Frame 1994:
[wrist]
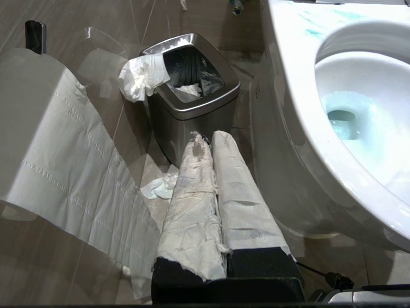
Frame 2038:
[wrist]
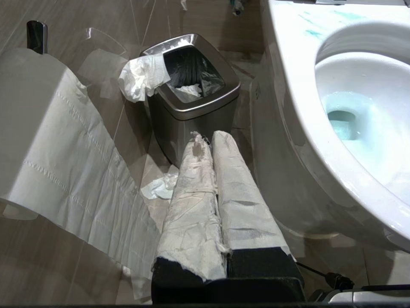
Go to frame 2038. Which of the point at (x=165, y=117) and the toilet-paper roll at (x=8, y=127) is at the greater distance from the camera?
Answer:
the point at (x=165, y=117)
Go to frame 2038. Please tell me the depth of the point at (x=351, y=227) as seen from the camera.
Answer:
~415 mm
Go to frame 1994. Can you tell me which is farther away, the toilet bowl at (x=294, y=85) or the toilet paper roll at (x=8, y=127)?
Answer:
the toilet bowl
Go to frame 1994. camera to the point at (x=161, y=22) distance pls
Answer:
~859 mm
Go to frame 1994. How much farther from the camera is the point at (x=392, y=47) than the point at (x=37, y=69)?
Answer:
~382 mm
